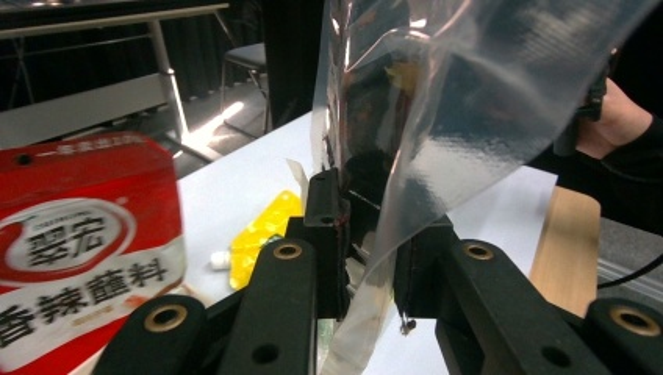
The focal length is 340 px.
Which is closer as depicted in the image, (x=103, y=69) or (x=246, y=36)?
(x=103, y=69)

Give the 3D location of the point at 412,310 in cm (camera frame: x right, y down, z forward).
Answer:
(1.9, 2.9, 8.0)

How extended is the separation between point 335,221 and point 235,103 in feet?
8.12

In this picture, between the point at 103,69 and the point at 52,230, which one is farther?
the point at 103,69

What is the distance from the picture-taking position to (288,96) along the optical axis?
1.60m

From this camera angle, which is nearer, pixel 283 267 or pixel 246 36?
pixel 283 267

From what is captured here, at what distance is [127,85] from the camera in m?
1.62

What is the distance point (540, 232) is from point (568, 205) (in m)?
0.13

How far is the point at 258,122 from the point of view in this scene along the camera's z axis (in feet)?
7.00

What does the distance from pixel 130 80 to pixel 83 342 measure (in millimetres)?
1697

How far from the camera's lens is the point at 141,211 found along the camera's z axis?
248 mm

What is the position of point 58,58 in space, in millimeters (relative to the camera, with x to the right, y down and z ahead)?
(-1222, -580, 1505)

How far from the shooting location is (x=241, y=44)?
2.26 m

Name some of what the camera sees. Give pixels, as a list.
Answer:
- bag [469,100]

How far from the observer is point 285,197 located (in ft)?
1.52

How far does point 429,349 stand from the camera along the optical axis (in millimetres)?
324

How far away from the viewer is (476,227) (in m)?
0.47

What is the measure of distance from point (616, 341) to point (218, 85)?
105.69 inches
